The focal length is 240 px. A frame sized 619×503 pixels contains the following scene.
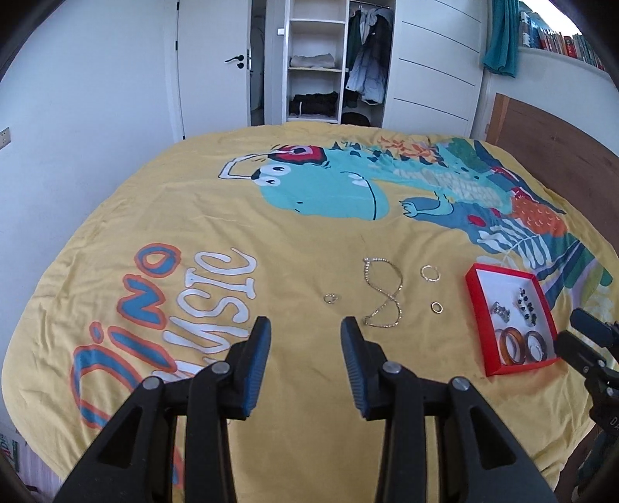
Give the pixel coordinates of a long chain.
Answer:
(391,296)

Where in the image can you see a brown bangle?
(536, 344)

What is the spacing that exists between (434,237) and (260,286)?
1.217 feet

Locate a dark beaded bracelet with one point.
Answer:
(526,305)

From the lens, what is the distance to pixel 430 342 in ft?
0.963

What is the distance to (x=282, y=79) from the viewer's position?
3.726 ft

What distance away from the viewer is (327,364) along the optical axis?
27.2 centimetres

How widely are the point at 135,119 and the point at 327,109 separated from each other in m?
1.482

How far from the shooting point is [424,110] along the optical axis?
4.022ft

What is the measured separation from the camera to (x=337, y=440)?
0.202 m

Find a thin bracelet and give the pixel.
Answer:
(430, 273)

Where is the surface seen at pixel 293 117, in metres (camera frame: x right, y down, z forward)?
(-0.089, -0.996, 1.434)

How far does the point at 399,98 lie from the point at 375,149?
790 mm

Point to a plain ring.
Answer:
[437,307]

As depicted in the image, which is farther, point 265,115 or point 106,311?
point 265,115

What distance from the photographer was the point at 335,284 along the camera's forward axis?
14.42 inches

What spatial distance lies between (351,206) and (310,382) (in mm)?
395

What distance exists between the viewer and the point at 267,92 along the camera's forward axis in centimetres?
142.2

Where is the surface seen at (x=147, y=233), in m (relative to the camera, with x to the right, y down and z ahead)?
(-0.342, -0.059, 0.429)

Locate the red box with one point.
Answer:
(488, 356)

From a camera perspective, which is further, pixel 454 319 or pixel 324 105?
pixel 324 105

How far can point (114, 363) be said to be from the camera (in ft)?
0.742

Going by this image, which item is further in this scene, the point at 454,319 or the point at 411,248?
the point at 411,248
